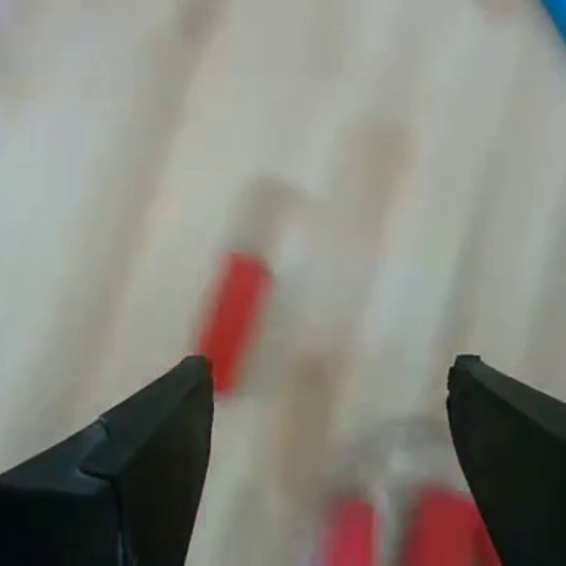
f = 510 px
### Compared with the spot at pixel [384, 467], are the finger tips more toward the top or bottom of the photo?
Top

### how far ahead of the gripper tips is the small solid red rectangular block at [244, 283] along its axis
About 16 cm

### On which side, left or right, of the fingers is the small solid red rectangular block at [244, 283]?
Left

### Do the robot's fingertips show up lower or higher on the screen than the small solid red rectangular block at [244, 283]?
Lower

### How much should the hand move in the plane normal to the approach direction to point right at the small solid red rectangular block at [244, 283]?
Left: 3 cm, down: 4 cm

